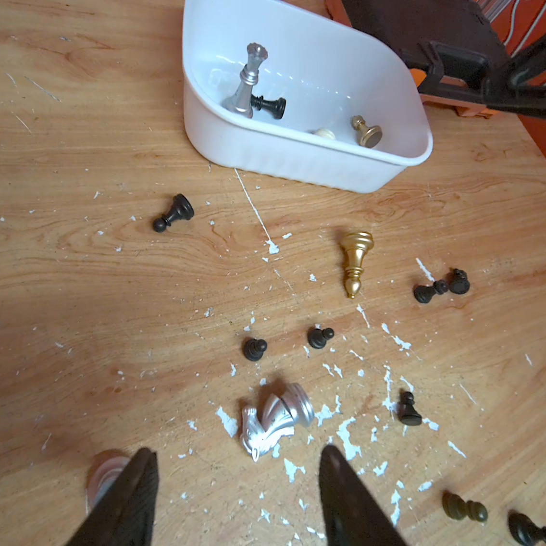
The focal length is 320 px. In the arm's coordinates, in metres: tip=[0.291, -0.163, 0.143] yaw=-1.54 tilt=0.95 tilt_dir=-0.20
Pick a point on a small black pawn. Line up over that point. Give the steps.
Small black pawn: at (527, 533)
Spot straight below the gripper: (174, 452)
Offset right in the picture ≈ 0.276 m
Offset up in the picture ≈ -0.056 m
Picture right, in the arm's axes = (cos(yaw), sin(yaw)) = (cos(-1.54), sin(-1.54)) = (0.031, -1.000)
Picture up, in the arm's axes = (-sin(yaw), cos(yaw)) = (1.000, 0.031)
Move = offset right × picture right + offset up × picture up = 0.276 × (0.031, -1.000) + (-0.056) × (1.000, 0.031) = (-0.047, -0.278) m
New position = tip + move = (0.291, -0.163) + (-0.047, -0.278) = (0.244, -0.441) m
Length of the move = √((-0.047)² + (-0.278)²) = 0.282 m
Lined up before the move (within 0.02 m)? 0.282 ≥ 0.02, so no
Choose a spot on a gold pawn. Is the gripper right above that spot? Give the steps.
Gold pawn: at (357, 243)
Spot straight below the gripper: (174, 452)
Offset right in the picture ≈ 0.148 m
Offset up in the picture ≈ 0.158 m
Picture right, in the arm's axes = (cos(yaw), sin(yaw)) = (cos(-1.54), sin(-1.54)) = (0.031, -1.000)
Picture up, in the arm's axes = (-sin(yaw), cos(yaw)) = (1.000, 0.031)
Move = offset right × picture right + offset up × picture up = 0.148 × (0.031, -1.000) + 0.158 × (1.000, 0.031) = (0.163, -0.143) m
New position = tip + move = (0.291, -0.163) + (0.163, -0.143) = (0.454, -0.306) m
Length of the move = √(0.163² + (-0.143)²) = 0.217 m
Lined up (within 0.02 m)? 0.217 ≥ 0.02, so no
